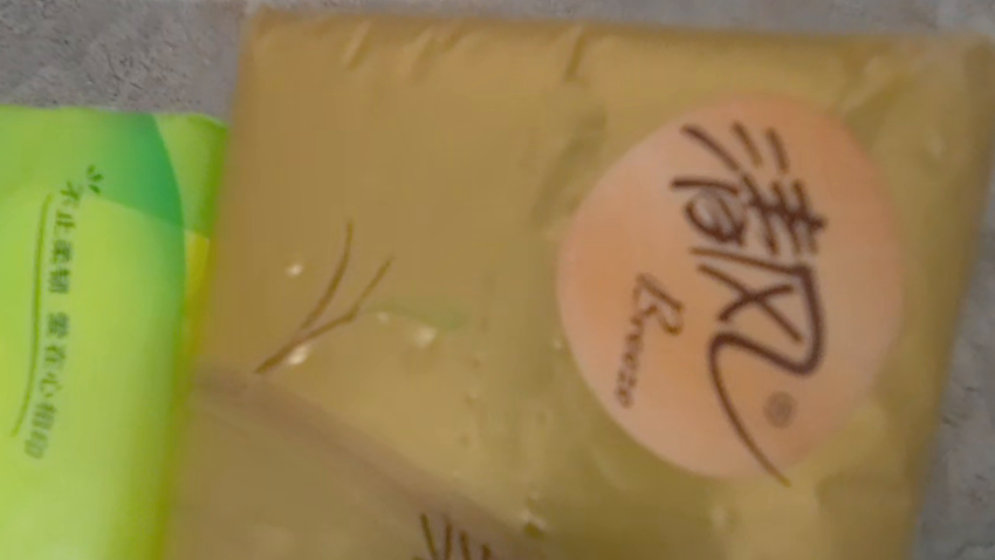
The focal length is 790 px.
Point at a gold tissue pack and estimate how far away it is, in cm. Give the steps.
Pixel: (591, 263)
Opposite edges: (183, 447), (908, 553)
Size in the image = √((908 - 183)² + (553 - 447)²) = 733 px
Actual size ≈ 7.7 cm
Distance from the camera = focal length × actual size / size in the image = 790 × 7.7 / 733 = 8.3 cm
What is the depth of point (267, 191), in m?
0.091
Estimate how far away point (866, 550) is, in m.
0.071
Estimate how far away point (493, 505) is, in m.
0.076
